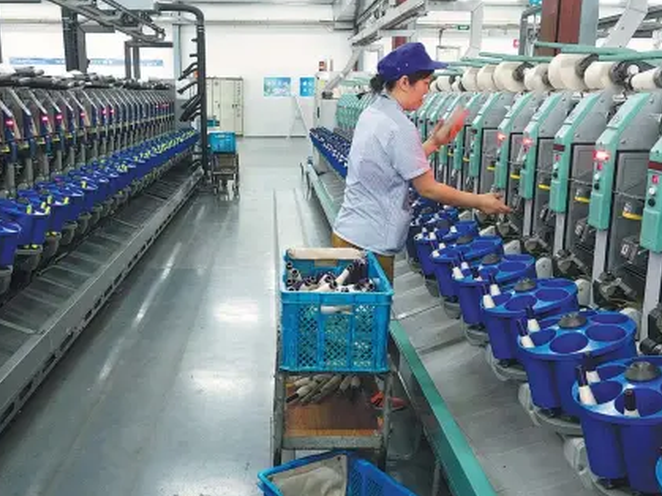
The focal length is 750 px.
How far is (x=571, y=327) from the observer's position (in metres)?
2.50

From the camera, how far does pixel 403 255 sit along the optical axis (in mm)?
6297

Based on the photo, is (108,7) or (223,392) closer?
(223,392)

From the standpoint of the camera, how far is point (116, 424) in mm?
4057

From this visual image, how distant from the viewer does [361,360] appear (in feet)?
9.82

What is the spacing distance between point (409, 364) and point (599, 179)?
4.45ft

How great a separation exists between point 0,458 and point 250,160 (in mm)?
15433

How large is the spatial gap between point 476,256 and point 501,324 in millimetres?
854

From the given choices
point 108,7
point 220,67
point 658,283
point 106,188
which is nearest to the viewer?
point 658,283

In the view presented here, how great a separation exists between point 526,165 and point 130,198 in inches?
242

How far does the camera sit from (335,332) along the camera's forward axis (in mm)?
2967

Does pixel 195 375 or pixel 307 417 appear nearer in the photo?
pixel 307 417

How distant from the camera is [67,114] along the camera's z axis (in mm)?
6499

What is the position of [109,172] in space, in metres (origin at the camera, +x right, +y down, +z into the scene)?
(-2.06, -0.70, 6.89)

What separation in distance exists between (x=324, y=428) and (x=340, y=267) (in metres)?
0.83

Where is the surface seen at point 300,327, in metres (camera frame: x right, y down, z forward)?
(-0.12, 0.32, 2.95)

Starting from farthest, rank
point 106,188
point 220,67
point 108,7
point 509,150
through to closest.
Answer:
1. point 220,67
2. point 108,7
3. point 106,188
4. point 509,150

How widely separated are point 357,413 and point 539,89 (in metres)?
2.28

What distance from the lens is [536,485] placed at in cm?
270

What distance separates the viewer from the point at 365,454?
3.44m

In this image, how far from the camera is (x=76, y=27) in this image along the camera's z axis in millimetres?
9466

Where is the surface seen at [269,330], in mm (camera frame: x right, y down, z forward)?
(-476, 640, 5753)

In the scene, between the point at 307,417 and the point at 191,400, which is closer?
the point at 307,417
